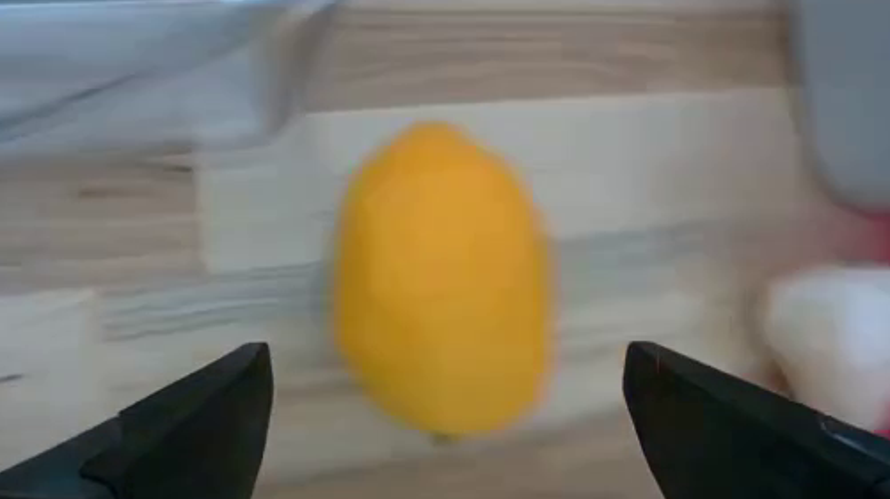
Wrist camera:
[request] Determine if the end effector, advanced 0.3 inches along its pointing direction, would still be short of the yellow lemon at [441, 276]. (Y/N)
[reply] Y
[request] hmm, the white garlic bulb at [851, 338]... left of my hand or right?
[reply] right
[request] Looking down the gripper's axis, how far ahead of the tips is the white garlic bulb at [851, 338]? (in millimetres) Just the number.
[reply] 44
